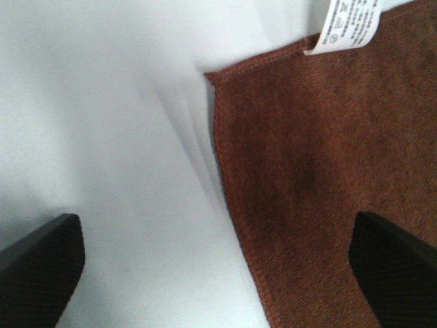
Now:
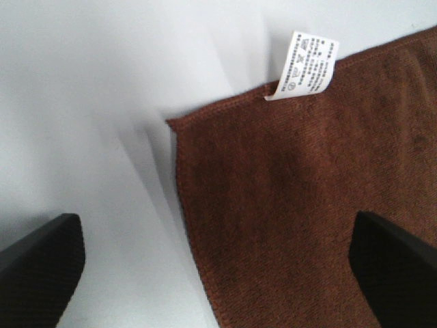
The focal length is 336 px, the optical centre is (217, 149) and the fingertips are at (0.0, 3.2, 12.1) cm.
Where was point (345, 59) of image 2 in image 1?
[390, 10]
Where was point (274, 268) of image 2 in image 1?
[309, 229]
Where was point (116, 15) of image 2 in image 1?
out of view
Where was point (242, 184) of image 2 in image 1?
[278, 143]
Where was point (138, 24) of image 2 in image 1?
out of view
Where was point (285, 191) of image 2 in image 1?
[323, 151]
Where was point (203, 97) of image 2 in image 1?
[241, 51]
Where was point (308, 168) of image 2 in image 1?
[347, 127]
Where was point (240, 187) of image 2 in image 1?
[276, 146]
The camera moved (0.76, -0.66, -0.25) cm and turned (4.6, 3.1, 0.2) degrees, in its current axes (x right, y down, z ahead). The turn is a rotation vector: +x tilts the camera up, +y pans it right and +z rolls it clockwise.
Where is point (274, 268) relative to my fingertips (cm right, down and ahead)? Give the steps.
Same point in image 1: (309, 229)
Lens distortion: small
Without the rotation = (309, 229) rotated by (-4.6, -3.1, -0.2) degrees = (292, 257)
Parallax in x = 292 - 274 = 18 px
Pixels from centre = 292 - 217 = 75 px
Depth = (focal length · move right - pixels from centre · move ahead) / parallax = (336 · 0.76 - 75 · (-0.25)) / 18 = (255.36 - (-18.75)) / 18 = 274.11 / 18 = 15.2 cm
Right of the camera = (x - centre x) · depth / focal length = (274 - 217) · 15.2 / 336 = 2.6 cm
Down from the camera = (y - centre y) · depth / focal length = (268 - 149) · 15.2 / 336 = 5.4 cm
From the fingertips = (right, down, depth) - fingertips = (2.6, 5.4, 15.2) - (0.0, 3.2, 12.1) = (2.6, 2.2, 3.1) cm
Would the fingertips close on that exact spot? no
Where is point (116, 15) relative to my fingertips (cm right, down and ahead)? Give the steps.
Same point in image 1: out of view, so can't triangulate
Depth ≈ 13.4 cm
Right of the camera = (x - centre x) · depth / focal length = (116 - 217) · 13.4 / 336 = -4.0 cm
Down from the camera = (y - centre y) · depth / focal length = (15 - 149) · 13.4 / 336 = -5.3 cm
From the fingertips = (right, down, depth) - fingertips = (-4.0, -5.3, 13.4) - (0.0, 3.2, 12.1) = (-4.0, -8.5, 1.3) cm
Would the fingertips close on that exact spot? no
